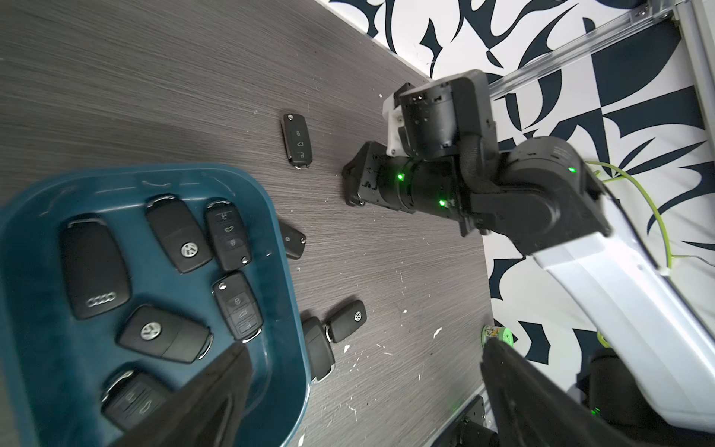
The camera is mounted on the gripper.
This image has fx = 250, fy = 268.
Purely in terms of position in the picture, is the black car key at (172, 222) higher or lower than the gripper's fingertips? The black car key at (172, 222) is higher in the picture.
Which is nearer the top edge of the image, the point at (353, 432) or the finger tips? The finger tips are nearer the top of the image than the point at (353, 432).
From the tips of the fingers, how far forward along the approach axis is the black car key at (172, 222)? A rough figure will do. It's 14 centimeters.
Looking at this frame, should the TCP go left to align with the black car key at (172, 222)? yes
